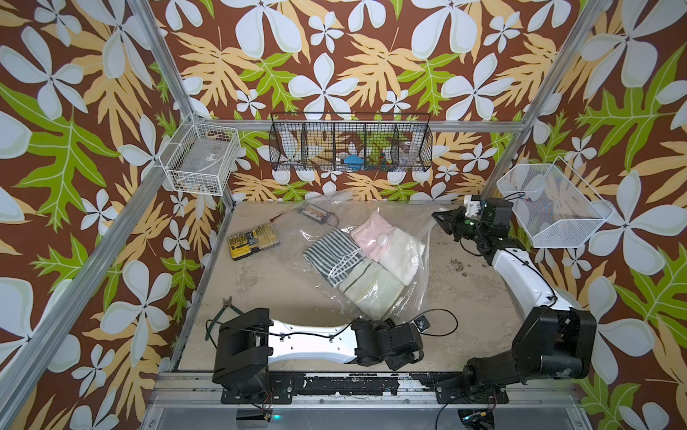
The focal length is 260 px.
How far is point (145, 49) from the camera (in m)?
0.73
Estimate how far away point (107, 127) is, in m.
0.61
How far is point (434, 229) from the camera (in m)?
0.82
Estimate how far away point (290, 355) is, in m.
0.44
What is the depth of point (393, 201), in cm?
127.7
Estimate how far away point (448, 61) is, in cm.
80.4
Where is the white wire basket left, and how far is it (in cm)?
(196, 155), 89.0 cm
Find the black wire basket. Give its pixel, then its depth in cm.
(308, 142), 99.4 cm
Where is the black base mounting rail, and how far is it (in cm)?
(325, 388), 76.5 cm
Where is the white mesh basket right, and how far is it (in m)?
(555, 209), 0.828 m
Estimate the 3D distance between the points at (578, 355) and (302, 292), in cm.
75.4
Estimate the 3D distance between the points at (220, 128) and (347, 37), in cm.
51.7
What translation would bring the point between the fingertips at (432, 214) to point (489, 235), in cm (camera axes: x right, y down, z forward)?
8.5, 6.6, -17.5
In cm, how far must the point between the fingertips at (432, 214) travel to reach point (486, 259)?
24.0
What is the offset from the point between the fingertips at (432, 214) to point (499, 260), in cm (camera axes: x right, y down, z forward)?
6.8, 11.9, -24.6
